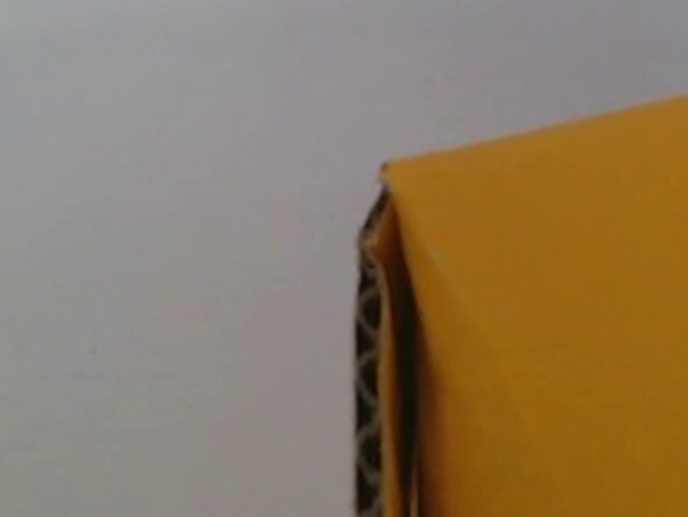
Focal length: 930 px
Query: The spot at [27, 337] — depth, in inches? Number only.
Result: 10.7
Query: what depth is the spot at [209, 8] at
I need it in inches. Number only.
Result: 13.2
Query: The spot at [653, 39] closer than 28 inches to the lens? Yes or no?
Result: Yes.
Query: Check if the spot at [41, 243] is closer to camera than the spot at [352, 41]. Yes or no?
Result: Yes.
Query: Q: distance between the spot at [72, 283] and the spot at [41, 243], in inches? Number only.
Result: 0.7
